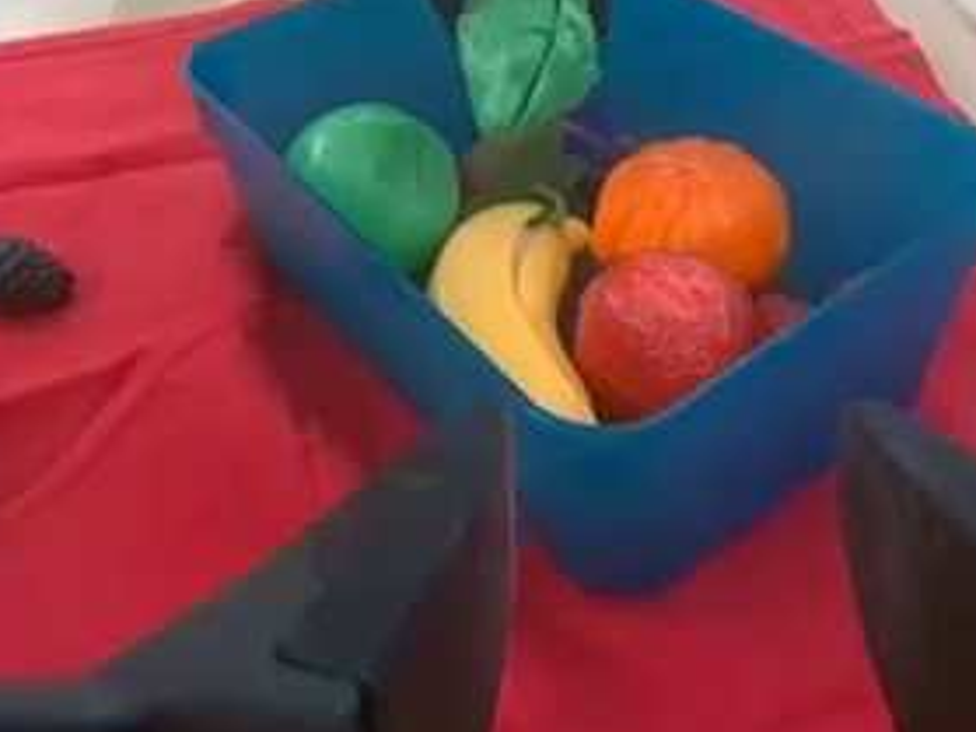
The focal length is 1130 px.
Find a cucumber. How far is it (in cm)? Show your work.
Position in the image: (522, 29)
Edges: (454, 44), (585, 6)
Size in pixels = √((585 - 454)² + (44 - 6)²) = 136 px
True size ≈ 3.4 cm
Distance = focal length · true size / size in pixels = 1130 · 3.4 / 136 = 28.2 cm
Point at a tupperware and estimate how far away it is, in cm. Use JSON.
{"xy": [865, 281], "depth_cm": 22.4}
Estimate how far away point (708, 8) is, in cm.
31.0
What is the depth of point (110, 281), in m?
0.338
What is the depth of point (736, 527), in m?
0.250
